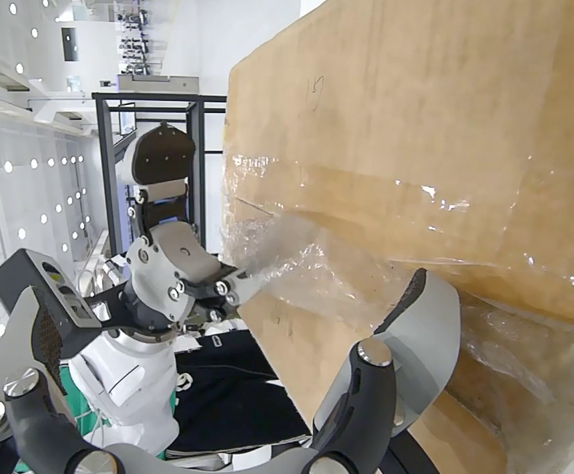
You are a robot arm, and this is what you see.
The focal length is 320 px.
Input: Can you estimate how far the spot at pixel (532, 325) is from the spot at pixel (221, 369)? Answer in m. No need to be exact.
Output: 0.91 m
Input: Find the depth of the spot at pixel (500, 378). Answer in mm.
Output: 93 mm
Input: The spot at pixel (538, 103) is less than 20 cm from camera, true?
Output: yep
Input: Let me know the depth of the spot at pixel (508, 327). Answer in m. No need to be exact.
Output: 0.09 m
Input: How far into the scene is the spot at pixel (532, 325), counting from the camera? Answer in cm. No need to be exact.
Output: 9 cm
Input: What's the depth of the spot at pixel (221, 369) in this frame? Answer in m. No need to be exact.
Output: 0.89 m
